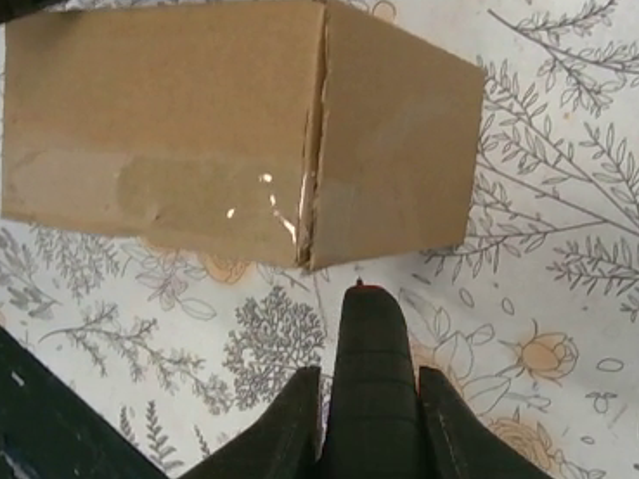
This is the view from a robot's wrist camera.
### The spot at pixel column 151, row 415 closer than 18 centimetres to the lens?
no

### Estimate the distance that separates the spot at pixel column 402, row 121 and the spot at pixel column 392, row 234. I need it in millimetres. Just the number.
31

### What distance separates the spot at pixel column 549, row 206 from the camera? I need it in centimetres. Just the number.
22.5

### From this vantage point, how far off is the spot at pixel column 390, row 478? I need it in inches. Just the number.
3.9

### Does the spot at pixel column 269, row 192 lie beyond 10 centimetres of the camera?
yes

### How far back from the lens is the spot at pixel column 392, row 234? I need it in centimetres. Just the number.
19.1

